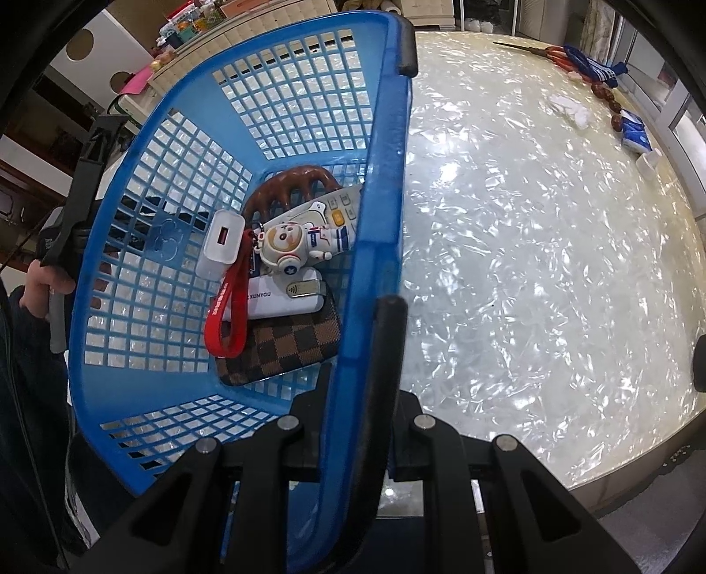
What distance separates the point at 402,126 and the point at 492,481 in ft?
0.36

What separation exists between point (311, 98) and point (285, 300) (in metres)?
0.18

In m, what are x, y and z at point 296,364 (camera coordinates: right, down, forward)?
(-0.044, 0.047, 0.194)

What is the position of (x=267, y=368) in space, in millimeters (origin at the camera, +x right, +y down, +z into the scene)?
(-68, 52, 198)

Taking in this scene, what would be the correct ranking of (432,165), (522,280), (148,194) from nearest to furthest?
(148,194), (522,280), (432,165)

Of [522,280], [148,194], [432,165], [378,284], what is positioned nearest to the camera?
[378,284]

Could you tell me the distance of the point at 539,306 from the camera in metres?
0.18

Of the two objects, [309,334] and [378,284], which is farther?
[309,334]

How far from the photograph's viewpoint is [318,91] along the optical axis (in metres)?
0.18

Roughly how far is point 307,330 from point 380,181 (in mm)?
143

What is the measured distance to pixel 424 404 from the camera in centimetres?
19.1

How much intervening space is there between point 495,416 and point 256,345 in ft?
0.64

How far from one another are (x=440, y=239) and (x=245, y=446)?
201 millimetres

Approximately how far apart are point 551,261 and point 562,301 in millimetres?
36

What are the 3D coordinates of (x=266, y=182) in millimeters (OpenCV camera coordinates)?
(-89, -120, 242)

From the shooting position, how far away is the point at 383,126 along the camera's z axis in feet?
0.23

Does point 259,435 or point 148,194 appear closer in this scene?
point 259,435

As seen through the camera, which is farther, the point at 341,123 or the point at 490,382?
the point at 341,123

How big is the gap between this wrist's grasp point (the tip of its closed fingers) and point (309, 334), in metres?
0.07

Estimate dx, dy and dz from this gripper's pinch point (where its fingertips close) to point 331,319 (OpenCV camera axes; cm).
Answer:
(-1.8, -2.4, 6.3)

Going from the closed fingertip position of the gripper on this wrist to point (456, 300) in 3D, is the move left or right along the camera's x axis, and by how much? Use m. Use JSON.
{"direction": "right", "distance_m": 0.078}

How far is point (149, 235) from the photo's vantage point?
152 millimetres

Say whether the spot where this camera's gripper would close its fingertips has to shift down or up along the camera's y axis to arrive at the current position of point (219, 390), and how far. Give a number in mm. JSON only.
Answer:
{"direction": "down", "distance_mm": 46}

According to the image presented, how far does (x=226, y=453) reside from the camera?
2.60 inches

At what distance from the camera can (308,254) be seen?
0.585 ft

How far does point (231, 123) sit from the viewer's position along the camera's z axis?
0.20m

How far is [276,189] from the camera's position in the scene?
240mm
